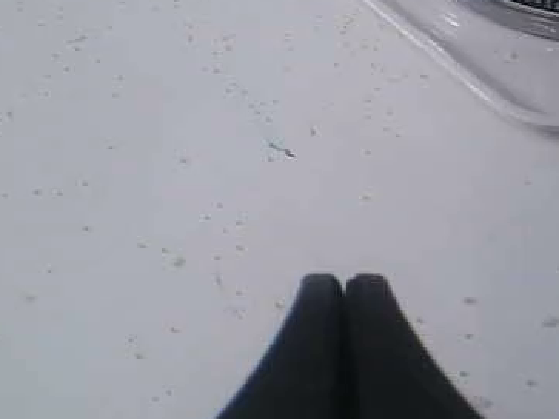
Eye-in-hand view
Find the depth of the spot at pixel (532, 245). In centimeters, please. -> 28 centimeters.
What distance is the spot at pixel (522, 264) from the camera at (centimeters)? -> 27 centimeters.
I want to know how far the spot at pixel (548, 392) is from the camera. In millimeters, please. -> 237 millimeters.
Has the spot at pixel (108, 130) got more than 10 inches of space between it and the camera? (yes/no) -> Yes.
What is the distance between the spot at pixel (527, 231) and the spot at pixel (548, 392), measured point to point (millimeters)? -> 65 millimeters.
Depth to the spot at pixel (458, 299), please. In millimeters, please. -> 263 millimeters.
